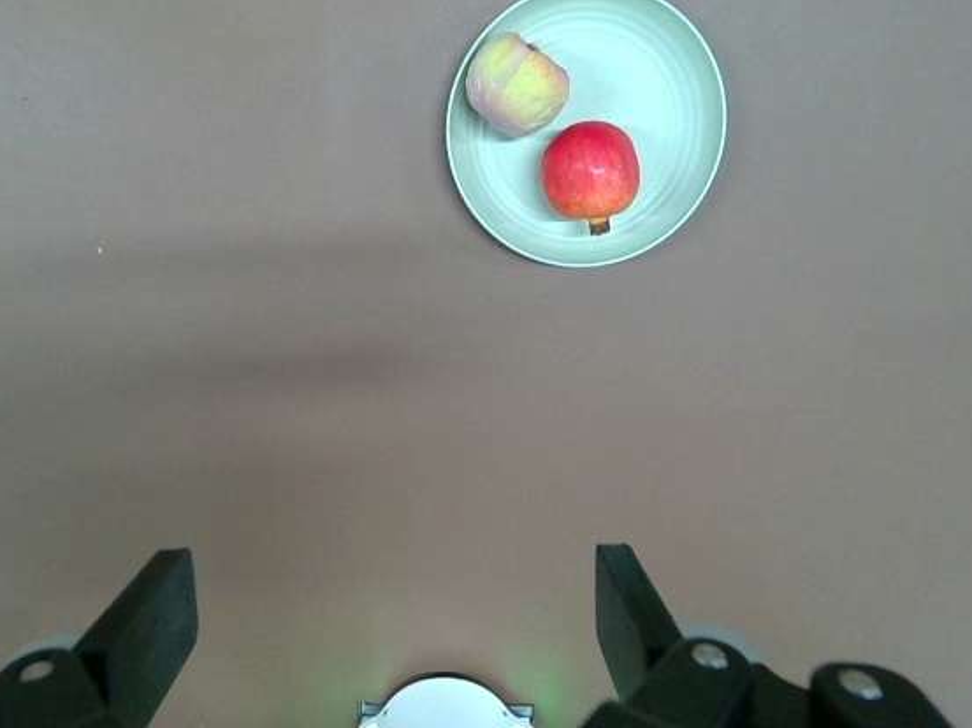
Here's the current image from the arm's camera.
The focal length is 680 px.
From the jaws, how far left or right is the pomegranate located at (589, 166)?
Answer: right by 5.0 in
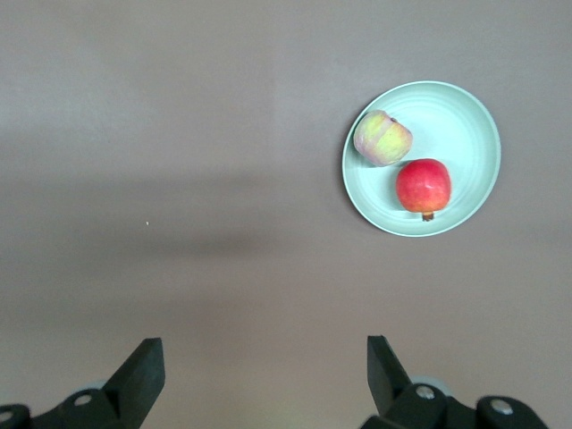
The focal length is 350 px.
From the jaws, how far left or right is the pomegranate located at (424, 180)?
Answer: right by 7.7 in
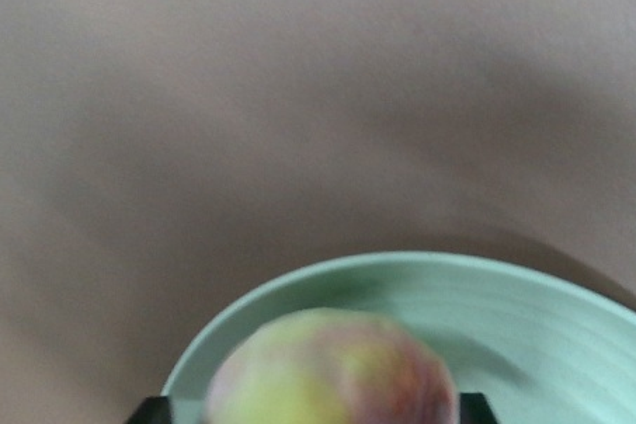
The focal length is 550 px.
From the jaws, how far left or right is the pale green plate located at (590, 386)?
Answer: right by 3.2 in
